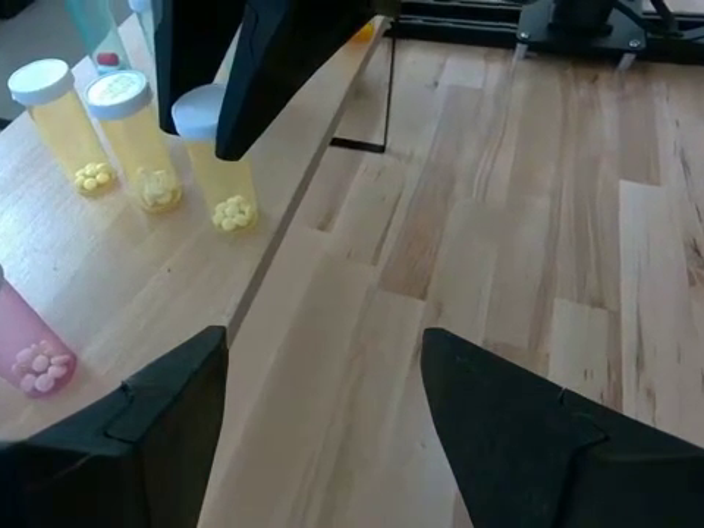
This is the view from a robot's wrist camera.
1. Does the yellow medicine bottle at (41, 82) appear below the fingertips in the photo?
No.
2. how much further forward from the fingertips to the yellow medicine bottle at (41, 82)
12.0 centimeters or so.
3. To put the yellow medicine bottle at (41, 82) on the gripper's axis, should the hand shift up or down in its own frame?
The gripper should go up.
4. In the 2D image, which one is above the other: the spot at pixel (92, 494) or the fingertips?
In the 2D image, the fingertips are above the spot at pixel (92, 494).
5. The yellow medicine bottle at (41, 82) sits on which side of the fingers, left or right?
I'm going with left.
